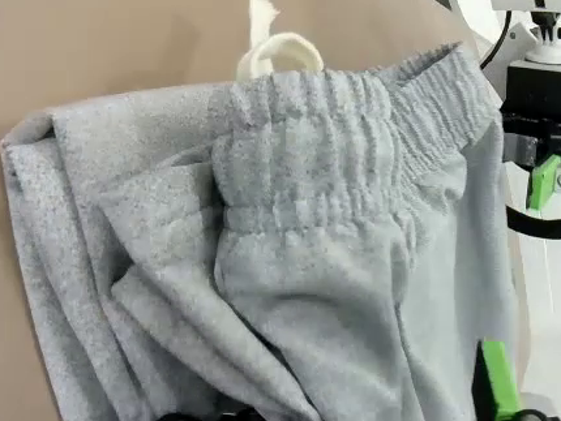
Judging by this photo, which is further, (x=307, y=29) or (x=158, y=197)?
(x=307, y=29)

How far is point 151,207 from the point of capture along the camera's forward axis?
0.108 meters

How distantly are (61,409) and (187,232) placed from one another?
69mm

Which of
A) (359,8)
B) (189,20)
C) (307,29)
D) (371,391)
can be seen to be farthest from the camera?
(359,8)

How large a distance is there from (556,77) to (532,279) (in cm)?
169.1

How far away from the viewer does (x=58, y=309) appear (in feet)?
0.409

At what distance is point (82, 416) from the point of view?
124 millimetres

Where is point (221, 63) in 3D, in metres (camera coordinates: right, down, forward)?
(-0.027, -0.064, 0.199)

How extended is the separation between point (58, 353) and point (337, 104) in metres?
0.103

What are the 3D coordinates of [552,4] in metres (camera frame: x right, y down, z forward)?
(0.195, -0.150, 0.280)

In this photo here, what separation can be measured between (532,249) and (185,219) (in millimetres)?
1893

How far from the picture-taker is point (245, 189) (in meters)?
0.106

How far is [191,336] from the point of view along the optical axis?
106 millimetres

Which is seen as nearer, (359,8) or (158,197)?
(158,197)

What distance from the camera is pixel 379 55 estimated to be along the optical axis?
341 millimetres

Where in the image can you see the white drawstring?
(272, 44)

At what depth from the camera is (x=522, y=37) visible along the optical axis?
0.321m

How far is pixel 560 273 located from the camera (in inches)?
64.78
